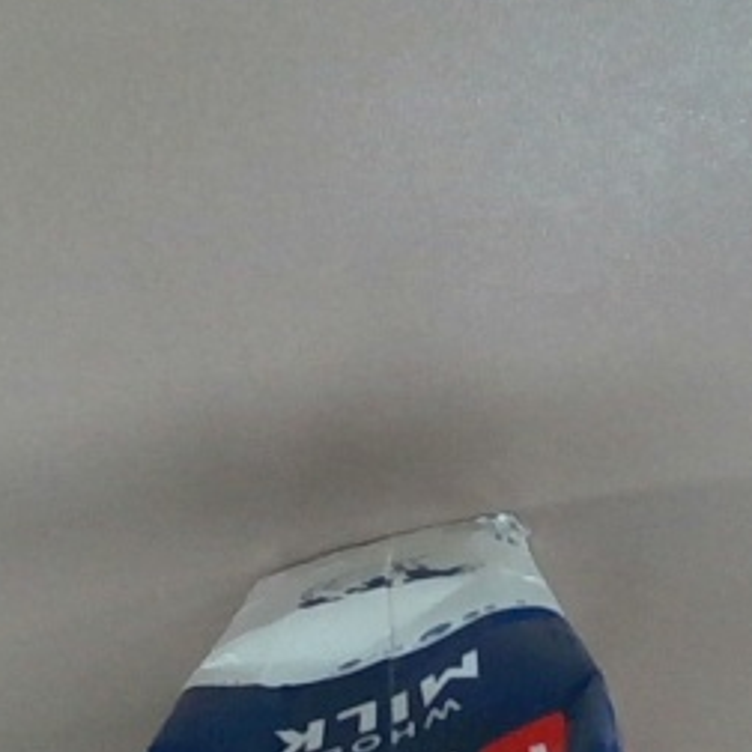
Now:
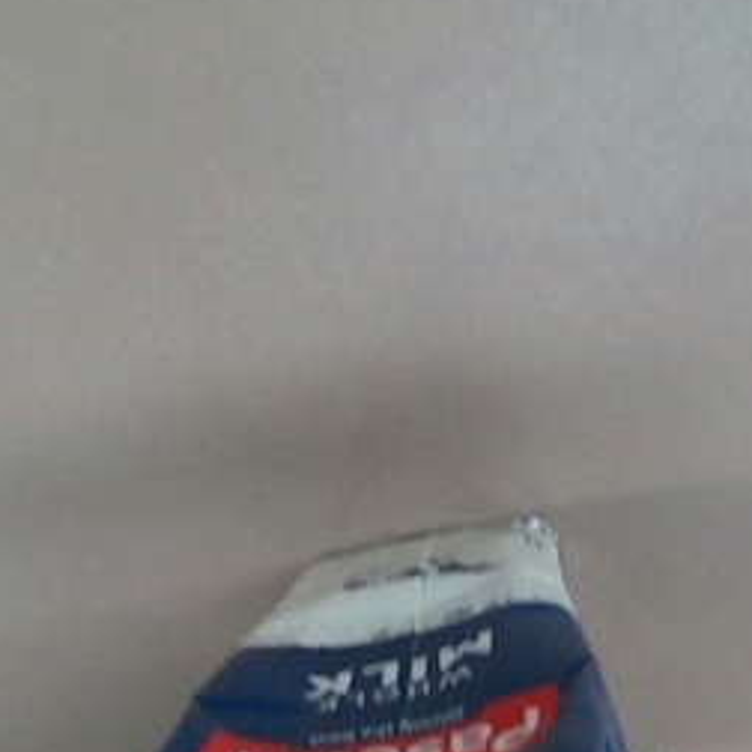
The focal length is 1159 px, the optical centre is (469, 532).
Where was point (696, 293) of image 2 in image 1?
[686, 269]
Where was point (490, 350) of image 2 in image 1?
[462, 334]
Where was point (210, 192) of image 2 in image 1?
[153, 162]
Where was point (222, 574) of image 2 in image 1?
[171, 582]
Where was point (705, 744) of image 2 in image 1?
out of view
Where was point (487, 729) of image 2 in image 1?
moved
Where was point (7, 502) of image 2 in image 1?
out of view
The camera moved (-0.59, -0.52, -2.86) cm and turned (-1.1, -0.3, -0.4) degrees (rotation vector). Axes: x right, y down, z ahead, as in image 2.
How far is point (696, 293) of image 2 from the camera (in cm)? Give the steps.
Same point in image 1: (686, 269)
Lens distortion: small
Corrected for the turn = (686, 269) rotated by (1.1, 0.3, 0.4) degrees = (695, 247)
Parallax in y = 247 - 293 = -46 px
Pixels from centre = 247 - 532 = -285 px
Depth = (focal length · move down - pixels from centre · move ahead) / parallax = (1159 · (-0.52) - (-285) · (-2.86)) / (-46) = (-602.68 - 815.1) / (-46) = -1417.78 / (-46) = 30.8 cm
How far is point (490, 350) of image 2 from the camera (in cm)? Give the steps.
Same point in image 1: (462, 334)
Lens distortion: small
Corrected for the turn = (462, 334) rotated by (1.1, 0.3, 0.4) degrees = (470, 311)
Parallax in y = 311 - 350 = -39 px
Pixels from centre = 311 - 532 = -221 px
Depth = (focal length · move down - pixels from centre · move ahead) / parallax = (1159 · (-0.52) - (-221) · (-2.86)) / (-39) = (-602.68 - 632.06) / (-39) = -1234.74 / (-39) = 31.7 cm
